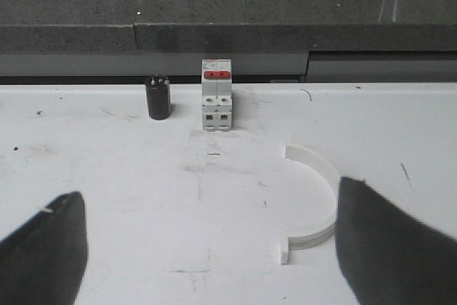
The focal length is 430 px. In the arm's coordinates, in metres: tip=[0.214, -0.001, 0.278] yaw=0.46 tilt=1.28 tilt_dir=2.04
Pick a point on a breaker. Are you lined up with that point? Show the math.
Breaker: at (215, 71)
Where the gripper would land if lowered vertically: below the image
Error right in the image: about 0.000 m
Error up in the image: about 0.351 m
Image right, in the arm's axes = (cos(yaw), sin(yaw)) = (cos(0.46), sin(0.46)) = (0.896, 0.444)
Image up, in the arm's axes = (-sin(yaw), cos(yaw)) = (-0.444, 0.896)
Move = error right * image right + error up * image up = 0.000 * (0.896, 0.444) + 0.351 * (-0.444, 0.896) = (-0.156, 0.314) m
Goal = tip + move = (0.214, -0.001) + (-0.156, 0.314) = (0.058, 0.313) m
Length of the move = sqrt((-0.156)^2 + 0.314^2) = 0.351 m
Lined up (within 0.02 m)? 0.351 >= 0.02, so no
